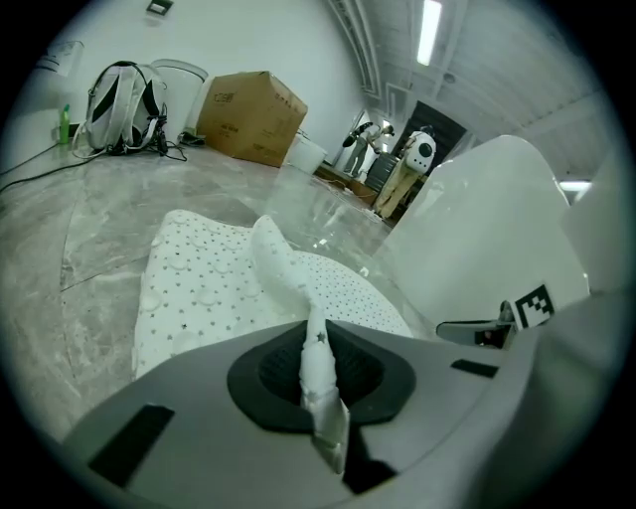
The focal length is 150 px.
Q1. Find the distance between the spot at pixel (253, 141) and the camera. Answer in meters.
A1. Looks like 0.909 meters.

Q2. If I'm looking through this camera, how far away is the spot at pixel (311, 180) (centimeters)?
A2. Around 160.6 centimeters.

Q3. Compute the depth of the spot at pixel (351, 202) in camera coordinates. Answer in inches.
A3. I'd say 63.6 inches.

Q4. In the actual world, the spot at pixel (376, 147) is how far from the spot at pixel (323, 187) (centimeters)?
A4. Close to 246.7 centimeters.

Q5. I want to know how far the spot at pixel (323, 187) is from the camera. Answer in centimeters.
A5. Approximately 158.3 centimeters.

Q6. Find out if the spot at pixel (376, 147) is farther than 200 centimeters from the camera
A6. yes

